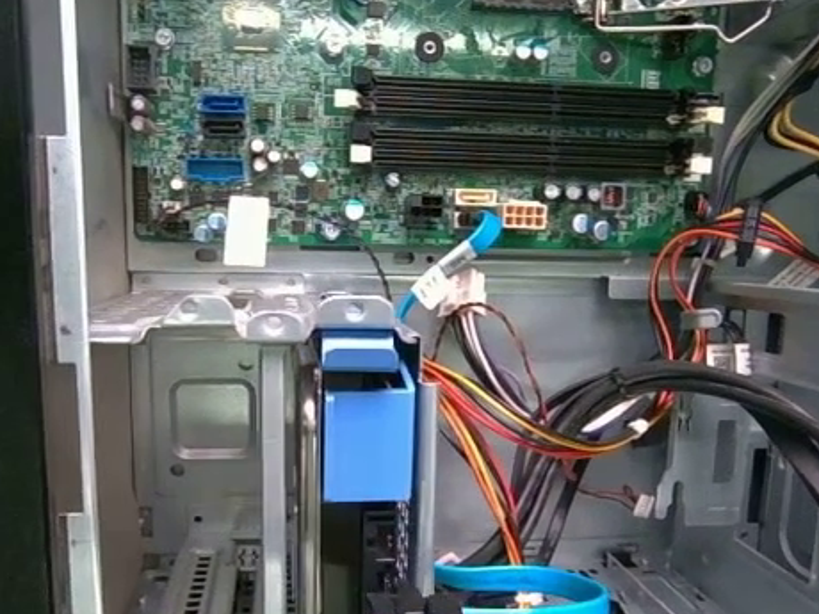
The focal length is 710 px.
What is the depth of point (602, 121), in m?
0.292
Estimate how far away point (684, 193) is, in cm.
30.7
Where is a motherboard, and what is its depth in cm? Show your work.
Location: (390, 79)
Endpoints: (125, 85), (711, 85)
Size in the image = 711 - 125 = 586 px
Real size ≈ 24.2 cm
Depth = focal length × real size / size in the image = 710 × 24.2 / 586 = 29.3 cm
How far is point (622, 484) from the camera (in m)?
0.341
